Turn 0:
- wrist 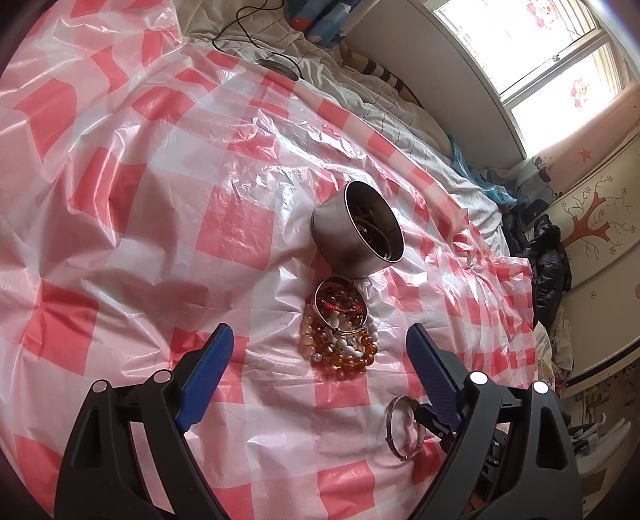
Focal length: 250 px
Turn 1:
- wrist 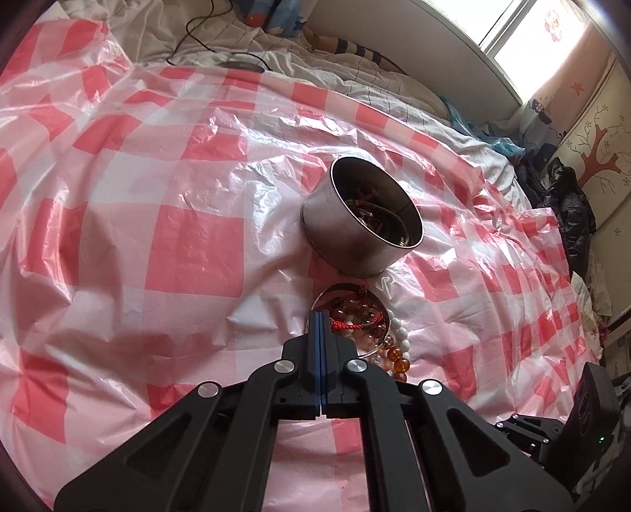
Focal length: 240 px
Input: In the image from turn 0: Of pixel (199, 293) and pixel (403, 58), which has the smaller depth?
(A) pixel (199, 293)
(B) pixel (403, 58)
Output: (A)
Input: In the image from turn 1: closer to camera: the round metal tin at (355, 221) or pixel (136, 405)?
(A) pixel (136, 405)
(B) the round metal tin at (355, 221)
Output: (A)
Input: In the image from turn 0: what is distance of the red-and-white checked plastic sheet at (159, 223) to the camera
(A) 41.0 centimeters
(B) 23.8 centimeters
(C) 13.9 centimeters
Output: (C)
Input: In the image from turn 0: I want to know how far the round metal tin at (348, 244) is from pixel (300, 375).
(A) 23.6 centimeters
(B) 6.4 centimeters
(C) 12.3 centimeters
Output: (C)
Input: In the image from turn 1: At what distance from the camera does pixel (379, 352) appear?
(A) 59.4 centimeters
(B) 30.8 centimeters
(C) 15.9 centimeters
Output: (C)
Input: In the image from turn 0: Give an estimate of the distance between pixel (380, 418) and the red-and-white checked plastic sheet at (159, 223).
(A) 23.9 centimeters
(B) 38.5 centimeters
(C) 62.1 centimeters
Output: (A)
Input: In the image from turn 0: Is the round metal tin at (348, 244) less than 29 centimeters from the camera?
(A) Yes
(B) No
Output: (A)
